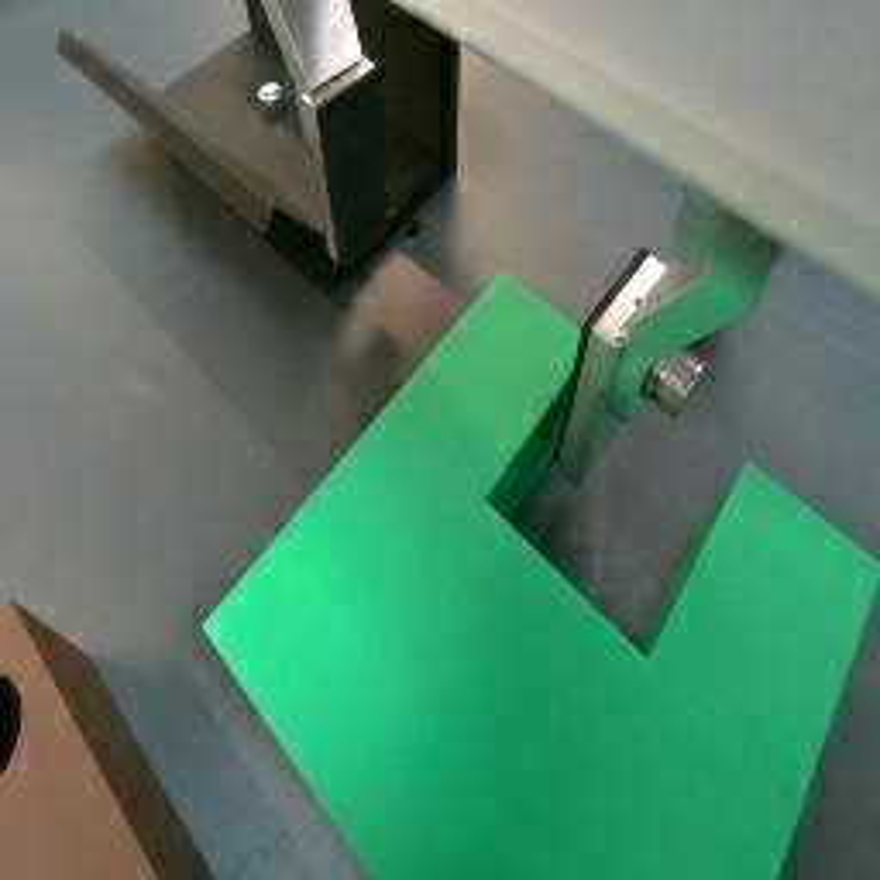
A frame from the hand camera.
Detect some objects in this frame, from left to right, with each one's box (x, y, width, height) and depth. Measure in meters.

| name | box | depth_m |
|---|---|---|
| brown block with hole | [0, 602, 210, 278] | 0.095 |
| black metal bracket | [58, 0, 403, 265] | 0.135 |
| green U-shaped block | [206, 278, 674, 602] | 0.100 |

